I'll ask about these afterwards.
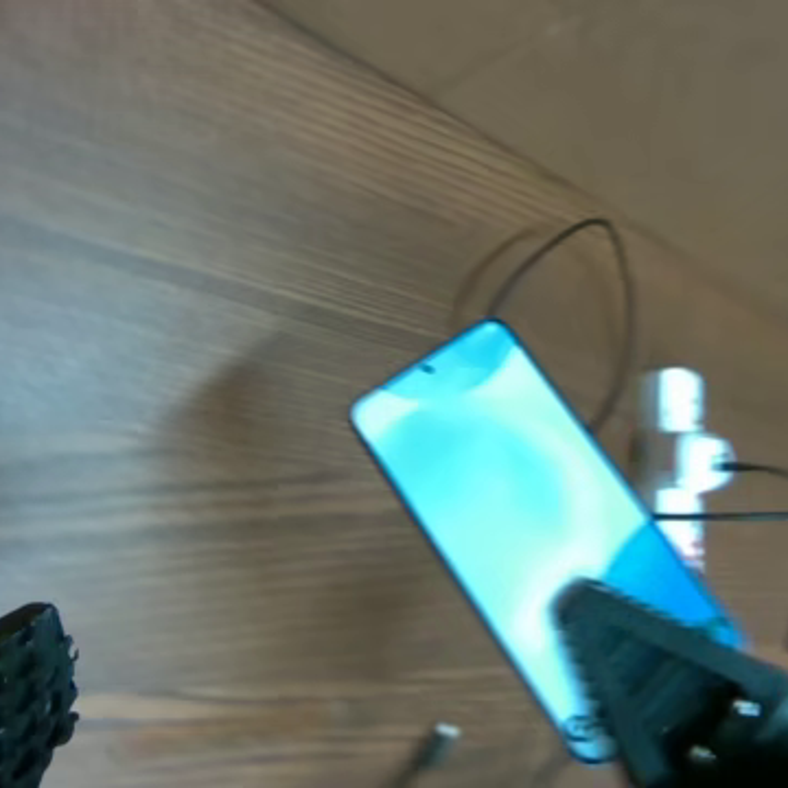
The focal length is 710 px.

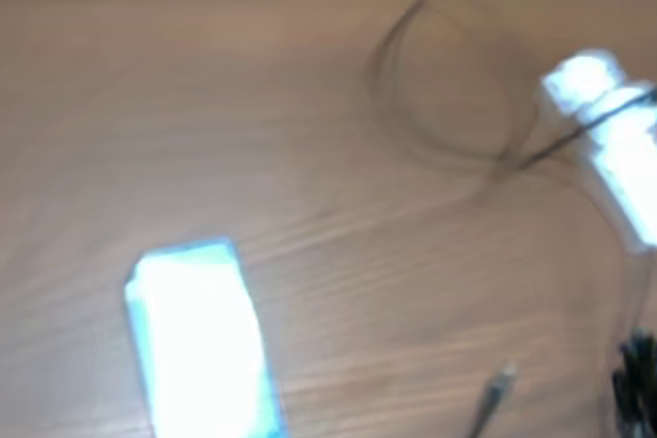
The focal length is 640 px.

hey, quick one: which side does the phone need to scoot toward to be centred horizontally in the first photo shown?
Left.

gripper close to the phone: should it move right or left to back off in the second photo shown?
Right.

